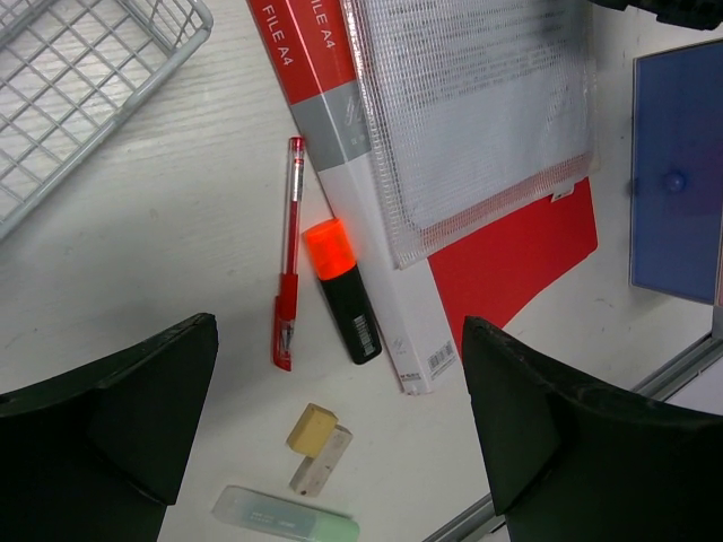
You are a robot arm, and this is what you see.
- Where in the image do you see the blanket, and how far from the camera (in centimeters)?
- No blanket visible
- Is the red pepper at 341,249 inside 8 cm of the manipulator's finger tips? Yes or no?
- No red pepper in this image
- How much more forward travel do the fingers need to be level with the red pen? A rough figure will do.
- About 11 cm
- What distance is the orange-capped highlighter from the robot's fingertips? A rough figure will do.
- About 14 cm
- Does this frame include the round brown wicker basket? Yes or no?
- No
